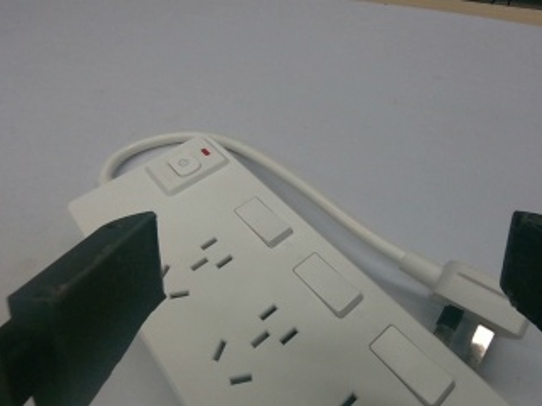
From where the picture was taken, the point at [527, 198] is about 20.7 cm away.
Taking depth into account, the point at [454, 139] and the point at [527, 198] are 6.1 cm apart.
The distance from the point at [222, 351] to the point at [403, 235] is 11.3 cm.
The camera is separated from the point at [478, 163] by 22.8 cm.
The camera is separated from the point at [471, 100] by 27.0 cm.
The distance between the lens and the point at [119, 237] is 7.7 cm.
